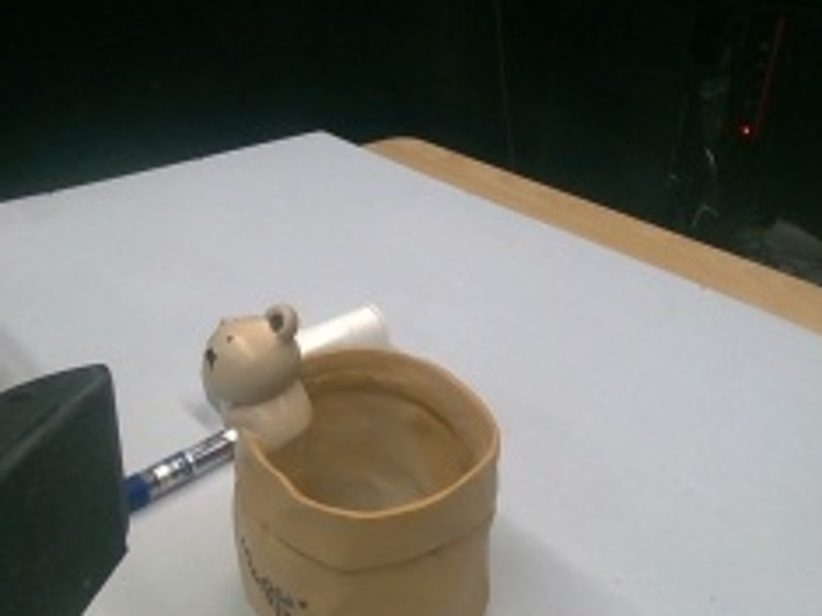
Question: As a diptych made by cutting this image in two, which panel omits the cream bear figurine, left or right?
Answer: right

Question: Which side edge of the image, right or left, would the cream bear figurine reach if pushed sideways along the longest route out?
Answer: right

